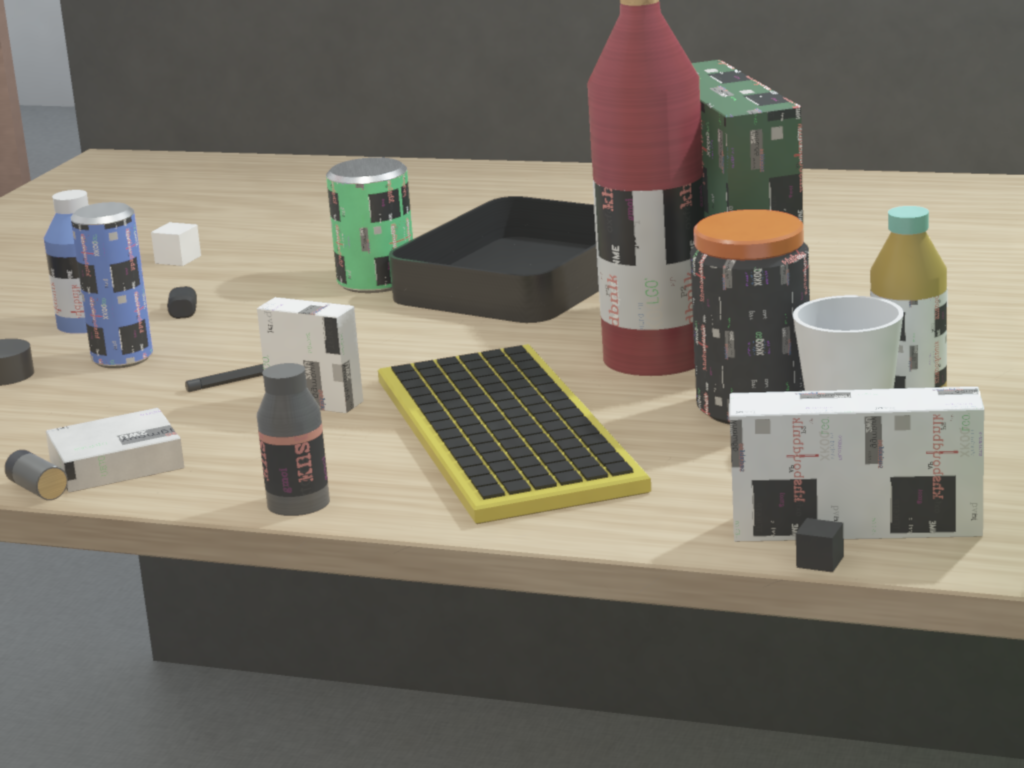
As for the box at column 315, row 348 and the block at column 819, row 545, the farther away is the box.
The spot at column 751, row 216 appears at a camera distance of 169 centimetres.
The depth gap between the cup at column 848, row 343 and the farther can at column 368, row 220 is 42 centimetres.
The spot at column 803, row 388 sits 169 centimetres from the camera.
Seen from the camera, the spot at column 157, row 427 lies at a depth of 170 centimetres.
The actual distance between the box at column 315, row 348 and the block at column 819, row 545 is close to 49 centimetres.
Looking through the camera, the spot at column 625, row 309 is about 178 centimetres away.
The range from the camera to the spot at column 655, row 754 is 255 centimetres.
